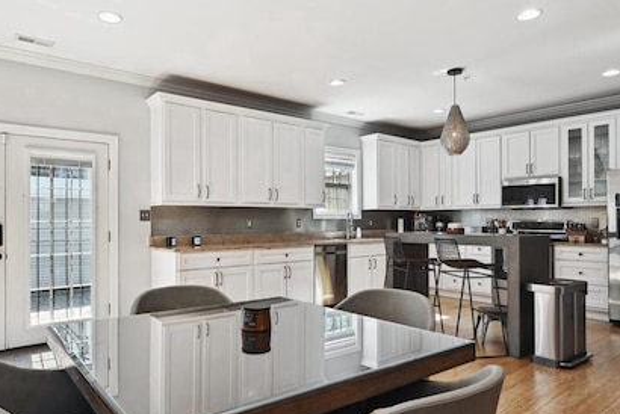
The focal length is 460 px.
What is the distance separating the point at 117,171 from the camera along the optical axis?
445 cm

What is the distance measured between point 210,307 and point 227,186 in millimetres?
2828

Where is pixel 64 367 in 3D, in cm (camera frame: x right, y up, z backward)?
(-84, -55, -149)

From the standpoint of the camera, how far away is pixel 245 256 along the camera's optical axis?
4.71 metres

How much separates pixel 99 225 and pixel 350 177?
3.66m

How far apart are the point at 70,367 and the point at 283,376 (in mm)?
704

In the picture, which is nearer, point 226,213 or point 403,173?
point 226,213

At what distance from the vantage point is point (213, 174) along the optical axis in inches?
192

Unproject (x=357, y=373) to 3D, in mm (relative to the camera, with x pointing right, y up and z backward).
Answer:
(133, -475, -1286)

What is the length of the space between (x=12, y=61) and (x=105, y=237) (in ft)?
5.66

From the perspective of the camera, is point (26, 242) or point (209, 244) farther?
point (209, 244)

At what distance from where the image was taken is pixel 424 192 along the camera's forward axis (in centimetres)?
741

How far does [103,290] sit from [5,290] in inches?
32.7

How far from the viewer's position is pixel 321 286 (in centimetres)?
542

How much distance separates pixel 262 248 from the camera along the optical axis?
484cm

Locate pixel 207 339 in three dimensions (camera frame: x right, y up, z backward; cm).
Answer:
(-38, -49, -166)

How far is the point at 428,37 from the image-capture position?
154 inches

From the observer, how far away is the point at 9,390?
4.66 ft

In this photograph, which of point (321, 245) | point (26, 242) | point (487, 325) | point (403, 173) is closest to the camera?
point (26, 242)

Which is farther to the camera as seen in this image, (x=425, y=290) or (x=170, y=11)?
(x=425, y=290)

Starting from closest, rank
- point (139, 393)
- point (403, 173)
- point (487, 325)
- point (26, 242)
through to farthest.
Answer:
point (139, 393) < point (26, 242) < point (487, 325) < point (403, 173)

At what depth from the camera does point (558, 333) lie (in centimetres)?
368

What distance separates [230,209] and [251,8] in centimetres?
254
